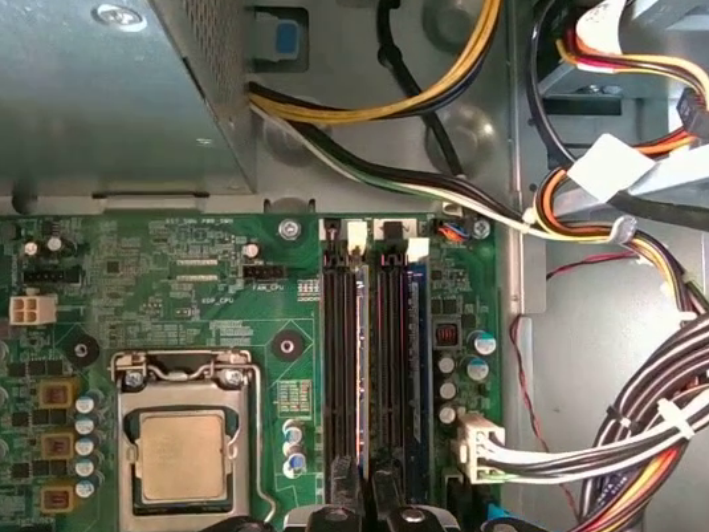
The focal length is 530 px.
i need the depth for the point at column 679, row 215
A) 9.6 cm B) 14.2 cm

B

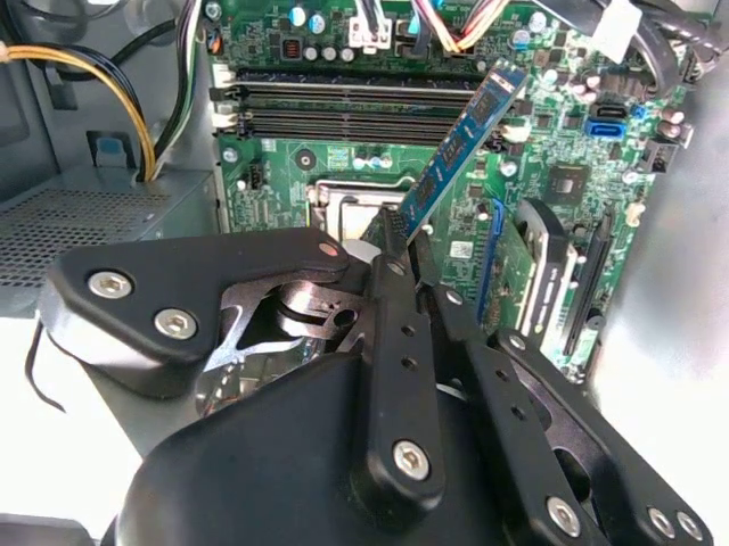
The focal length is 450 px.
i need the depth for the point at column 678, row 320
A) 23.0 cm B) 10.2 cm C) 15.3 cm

A

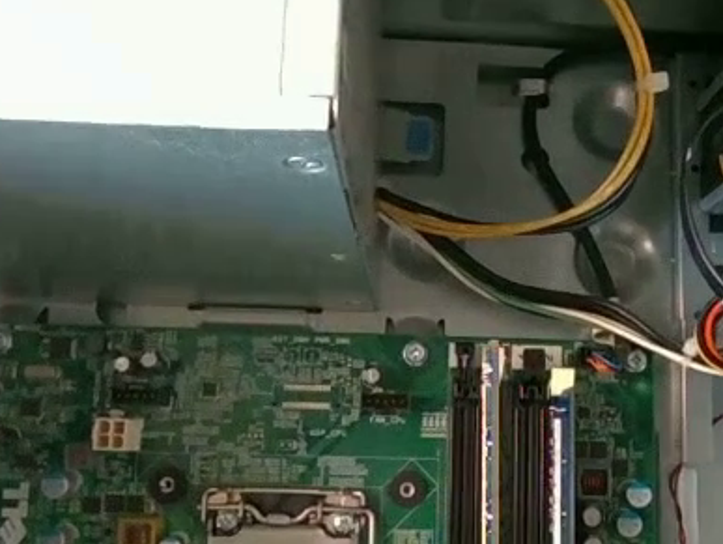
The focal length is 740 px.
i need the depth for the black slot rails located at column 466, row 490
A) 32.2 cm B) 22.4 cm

B

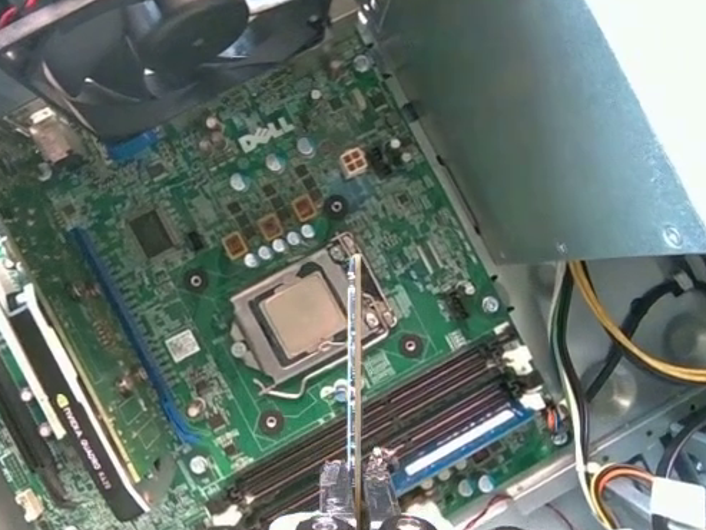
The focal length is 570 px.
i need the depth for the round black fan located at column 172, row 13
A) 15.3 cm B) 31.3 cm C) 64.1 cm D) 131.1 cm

A

